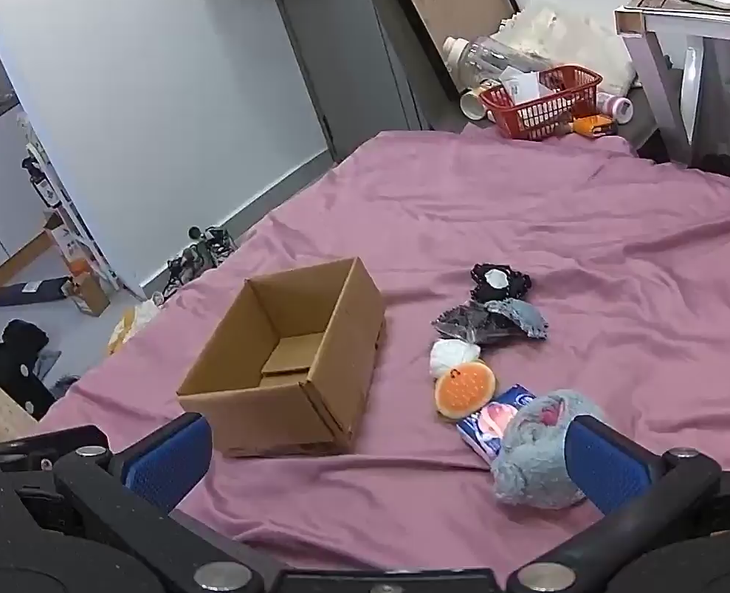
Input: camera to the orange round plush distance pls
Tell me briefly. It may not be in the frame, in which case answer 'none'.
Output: 47.4 cm, roughly.
